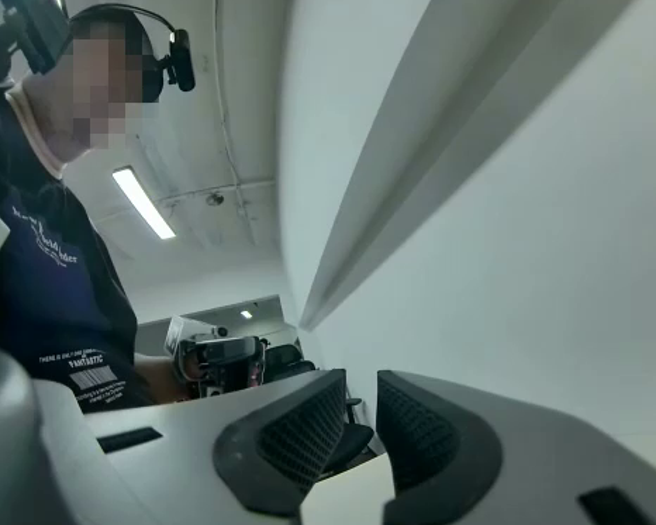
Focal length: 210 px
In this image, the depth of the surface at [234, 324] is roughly 6.9 metres.
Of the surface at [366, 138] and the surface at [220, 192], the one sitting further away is the surface at [220, 192].
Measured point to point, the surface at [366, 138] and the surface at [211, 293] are 3.7 metres apart.
